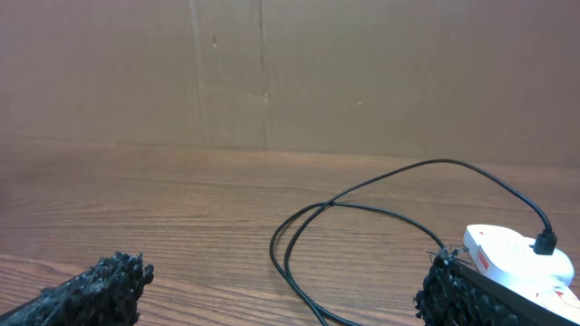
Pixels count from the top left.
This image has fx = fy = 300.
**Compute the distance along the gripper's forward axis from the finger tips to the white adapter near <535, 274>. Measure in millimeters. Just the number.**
121

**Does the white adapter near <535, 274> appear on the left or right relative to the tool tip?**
right

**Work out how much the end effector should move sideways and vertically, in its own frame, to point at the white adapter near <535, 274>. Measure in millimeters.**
217 to the right; 126 down

